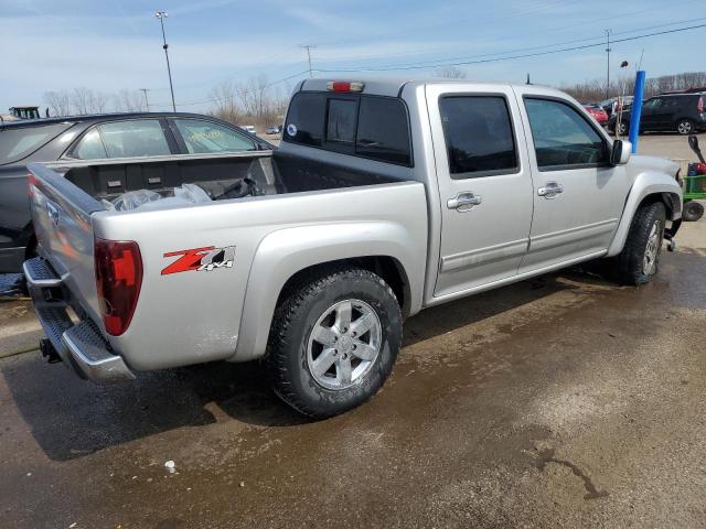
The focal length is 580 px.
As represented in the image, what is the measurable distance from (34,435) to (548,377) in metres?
3.08

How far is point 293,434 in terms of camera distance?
3.12m

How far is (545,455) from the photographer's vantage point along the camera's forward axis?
2.90 metres

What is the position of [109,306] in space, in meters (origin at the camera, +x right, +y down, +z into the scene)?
(-1.04, 0.18, 2.46)

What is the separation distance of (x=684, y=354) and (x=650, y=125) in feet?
78.8

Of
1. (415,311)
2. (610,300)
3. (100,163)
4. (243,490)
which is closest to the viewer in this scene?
(243,490)

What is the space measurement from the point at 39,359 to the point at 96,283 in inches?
83.4

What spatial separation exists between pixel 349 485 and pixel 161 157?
3157mm

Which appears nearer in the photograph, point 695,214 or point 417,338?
point 417,338

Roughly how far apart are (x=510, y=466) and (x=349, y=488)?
31.5 inches

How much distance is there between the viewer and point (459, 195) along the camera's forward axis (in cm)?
347

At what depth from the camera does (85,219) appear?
2.50 meters

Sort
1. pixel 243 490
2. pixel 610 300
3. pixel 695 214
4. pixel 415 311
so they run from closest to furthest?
pixel 243 490
pixel 415 311
pixel 610 300
pixel 695 214

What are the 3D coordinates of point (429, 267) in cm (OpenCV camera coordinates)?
(46, 2, 348)

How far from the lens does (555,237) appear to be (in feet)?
14.0

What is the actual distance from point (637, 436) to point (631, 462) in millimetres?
256

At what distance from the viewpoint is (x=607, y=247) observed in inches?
192

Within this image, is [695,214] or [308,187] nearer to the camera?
[308,187]

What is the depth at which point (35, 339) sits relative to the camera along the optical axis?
4.54m

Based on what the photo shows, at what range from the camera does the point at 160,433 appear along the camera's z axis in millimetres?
3182

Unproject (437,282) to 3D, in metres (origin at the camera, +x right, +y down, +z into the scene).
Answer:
(0.53, 0.11, 3.60)

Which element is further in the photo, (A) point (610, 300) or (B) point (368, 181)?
(A) point (610, 300)

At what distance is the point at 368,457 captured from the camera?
2.91 meters
